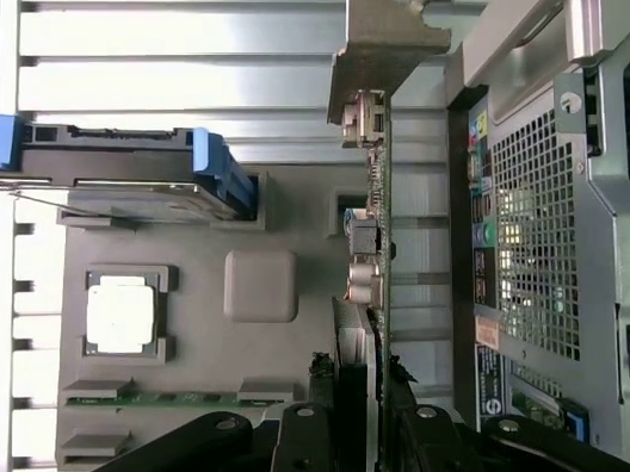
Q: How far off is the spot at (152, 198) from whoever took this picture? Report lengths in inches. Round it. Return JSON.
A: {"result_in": 8}
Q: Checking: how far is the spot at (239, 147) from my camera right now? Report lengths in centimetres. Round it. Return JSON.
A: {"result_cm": 34}
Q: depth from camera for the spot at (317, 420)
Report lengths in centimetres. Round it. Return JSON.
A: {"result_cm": 10}
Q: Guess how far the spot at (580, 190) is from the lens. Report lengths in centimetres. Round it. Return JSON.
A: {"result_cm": 19}
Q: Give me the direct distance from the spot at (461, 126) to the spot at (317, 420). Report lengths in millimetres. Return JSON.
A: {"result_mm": 265}
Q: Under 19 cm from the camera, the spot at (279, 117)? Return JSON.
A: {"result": false}
